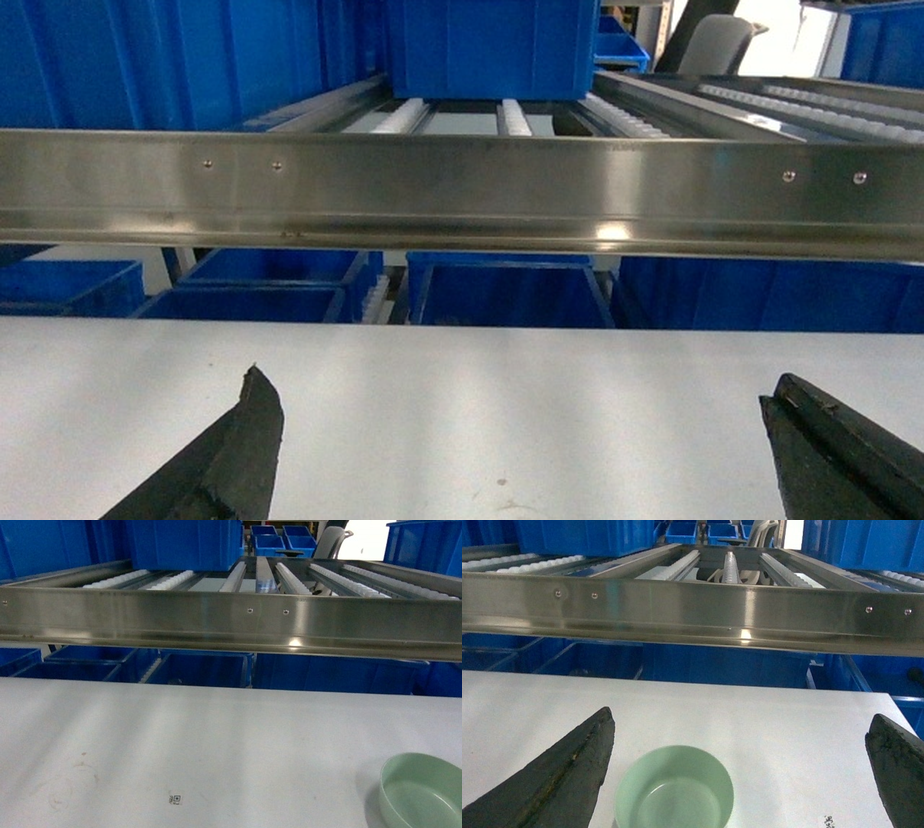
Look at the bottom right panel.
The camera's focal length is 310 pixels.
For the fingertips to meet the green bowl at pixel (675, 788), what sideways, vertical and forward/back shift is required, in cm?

The move is 5.6 centimeters left, 25.3 centimeters down and 15.8 centimeters forward.

